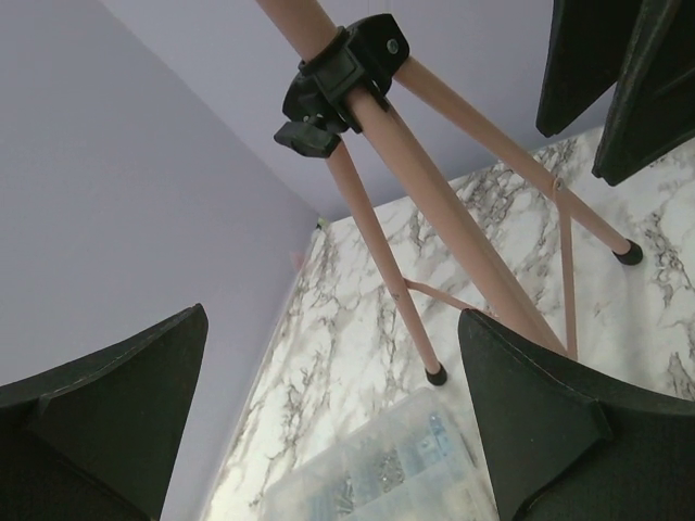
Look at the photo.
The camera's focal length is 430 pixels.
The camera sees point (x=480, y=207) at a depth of 21 in.
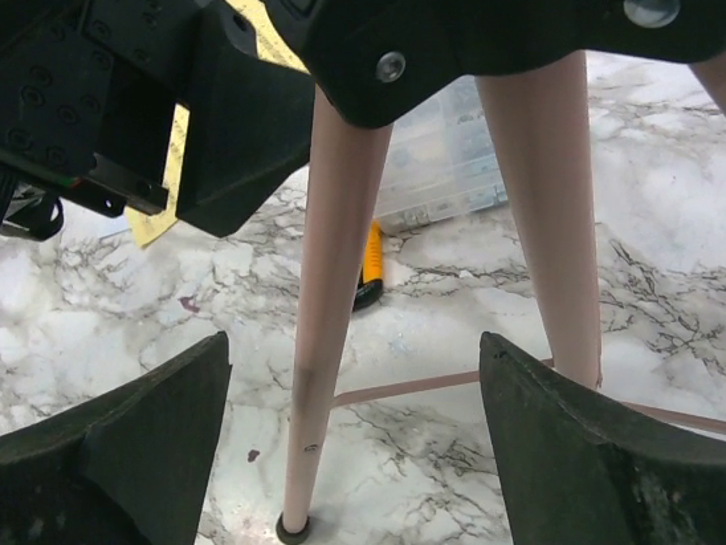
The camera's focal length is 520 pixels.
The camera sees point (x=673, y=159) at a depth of 13 in.
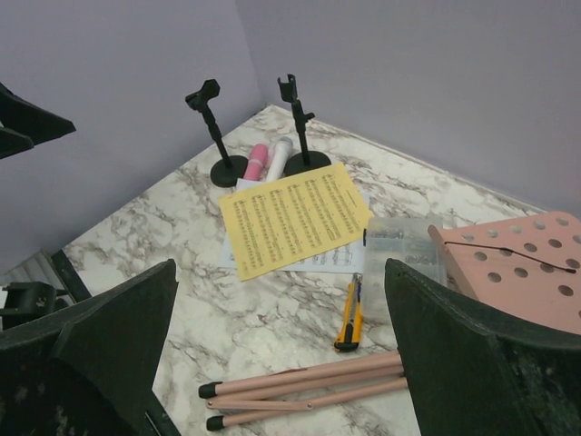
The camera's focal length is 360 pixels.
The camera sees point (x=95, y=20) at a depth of 29 in.
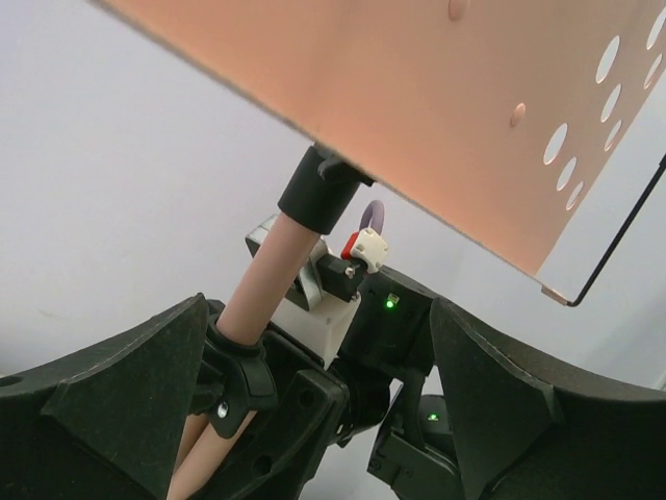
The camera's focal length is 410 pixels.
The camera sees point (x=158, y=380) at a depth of 4 in.
